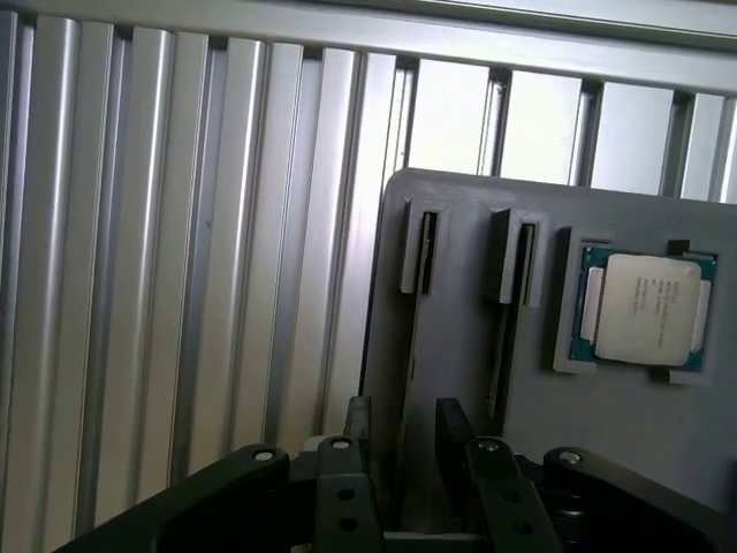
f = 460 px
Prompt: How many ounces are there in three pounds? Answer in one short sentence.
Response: There are 48 ounces in three pounds.

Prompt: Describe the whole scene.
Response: A grey plate with raised slots and a holder for a computer processor rests on a ridged silvery metal surface. The processor sits in its holder on the right side of the plate. A gripper reaches into view from the bottom edge.

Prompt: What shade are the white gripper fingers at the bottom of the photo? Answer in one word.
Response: Black

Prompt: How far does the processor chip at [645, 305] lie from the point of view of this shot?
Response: Roughly 17.5 cm from the viewpoint.

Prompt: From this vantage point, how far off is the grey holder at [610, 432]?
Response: It's about 19.1 cm away.

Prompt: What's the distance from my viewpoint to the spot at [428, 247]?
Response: Approximately 16.9 cm.

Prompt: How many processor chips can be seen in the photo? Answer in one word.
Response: One

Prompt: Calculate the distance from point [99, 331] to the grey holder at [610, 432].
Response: About 22.5 cm apart.

